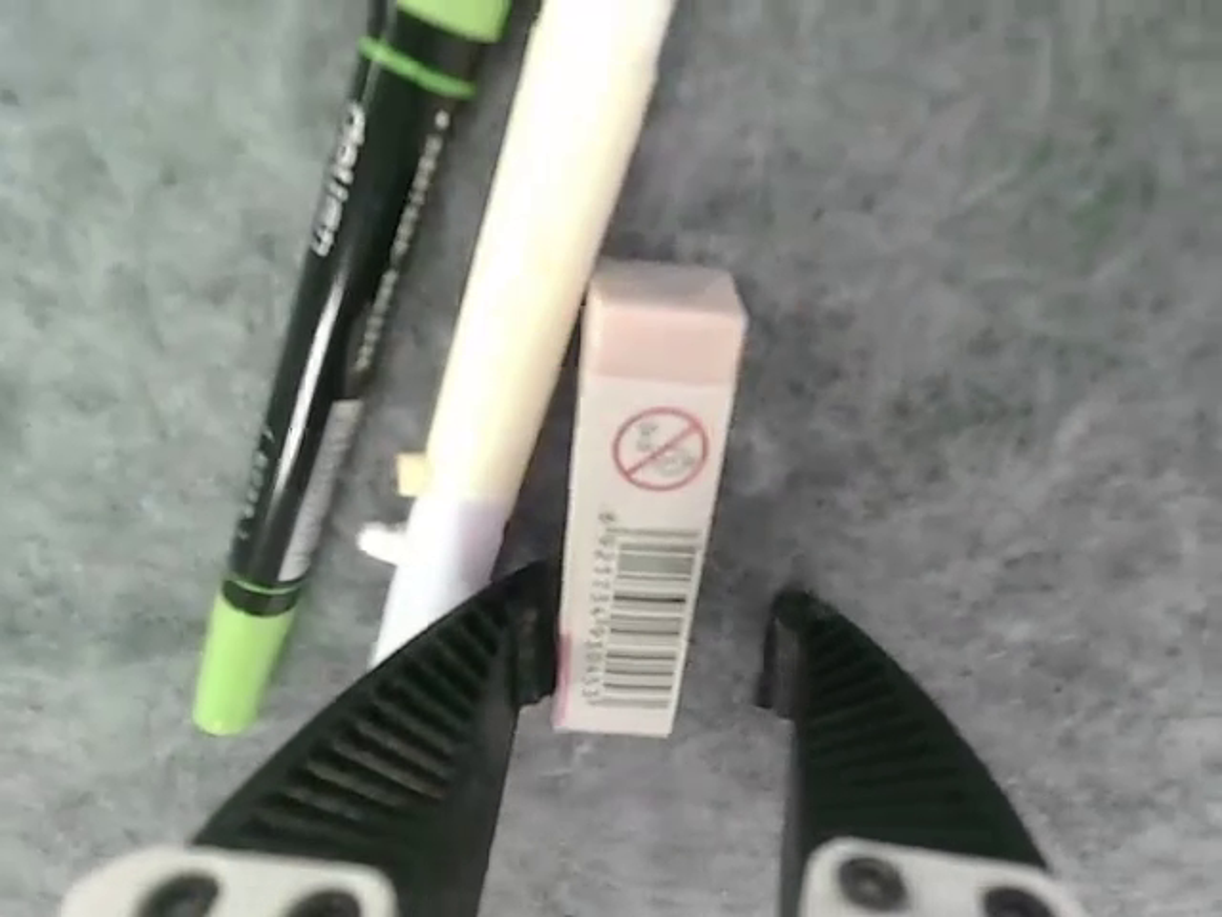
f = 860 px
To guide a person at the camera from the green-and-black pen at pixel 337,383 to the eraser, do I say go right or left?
right

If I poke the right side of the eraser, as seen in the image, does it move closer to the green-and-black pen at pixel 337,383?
yes

